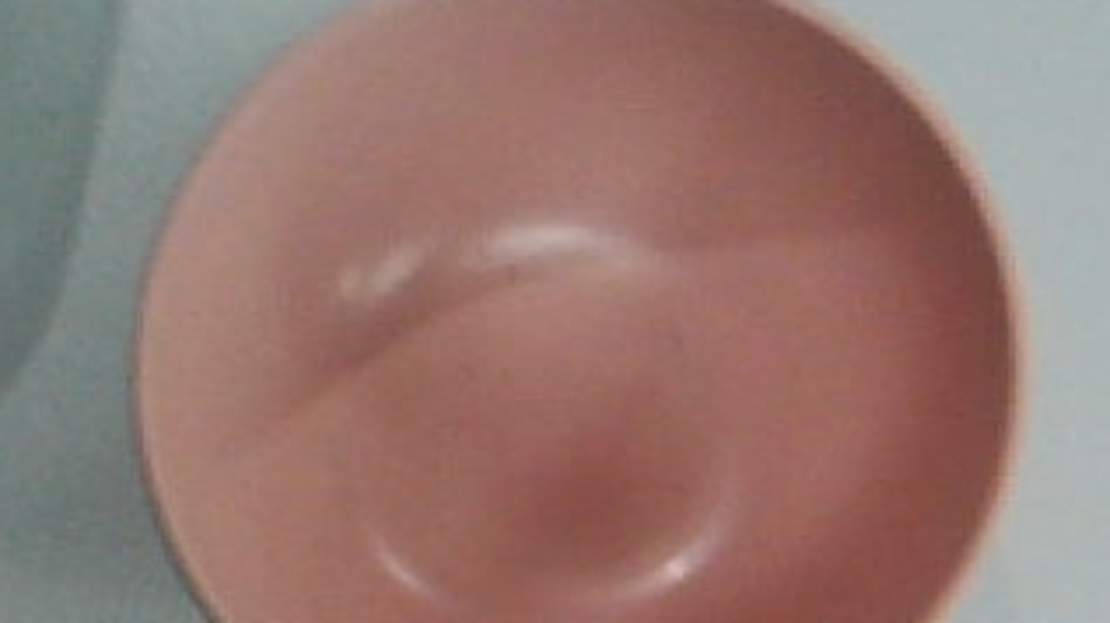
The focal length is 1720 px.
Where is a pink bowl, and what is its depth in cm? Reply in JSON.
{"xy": [572, 362], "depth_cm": 30.6}
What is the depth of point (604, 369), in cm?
30.5
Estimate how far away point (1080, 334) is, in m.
0.328
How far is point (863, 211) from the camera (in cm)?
28.3
